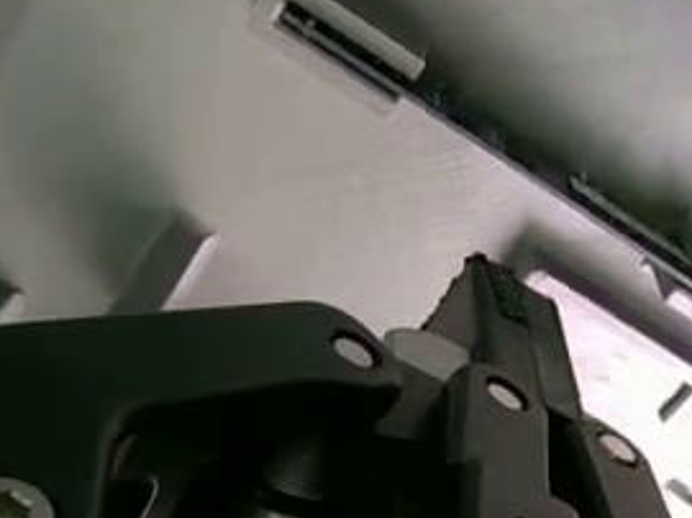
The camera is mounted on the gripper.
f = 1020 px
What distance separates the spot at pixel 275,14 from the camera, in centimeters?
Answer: That's 21.3 centimetres.
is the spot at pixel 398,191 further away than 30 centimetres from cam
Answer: no
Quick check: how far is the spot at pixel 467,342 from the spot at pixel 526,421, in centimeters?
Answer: ~2.9 centimetres
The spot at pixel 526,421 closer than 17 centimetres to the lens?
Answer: yes
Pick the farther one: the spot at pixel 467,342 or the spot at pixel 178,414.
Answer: The spot at pixel 467,342 is more distant.
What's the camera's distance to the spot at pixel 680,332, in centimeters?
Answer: Close to 25.6 centimetres.
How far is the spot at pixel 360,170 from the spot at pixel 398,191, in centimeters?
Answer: About 1.1 centimetres apart.
